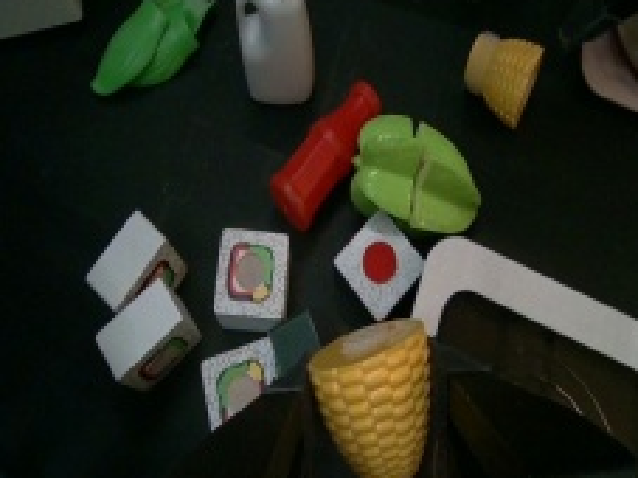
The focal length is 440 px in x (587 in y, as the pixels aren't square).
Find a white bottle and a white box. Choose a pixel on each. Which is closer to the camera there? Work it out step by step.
White bottle: pixel (274, 23), depth ~ 23.1 cm
White box: pixel (155, 330), depth ~ 20.9 cm
Depths: 20.9 < 23.1
Answer: white box
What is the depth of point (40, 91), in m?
0.273
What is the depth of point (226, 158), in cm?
27.0
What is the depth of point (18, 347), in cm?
23.9
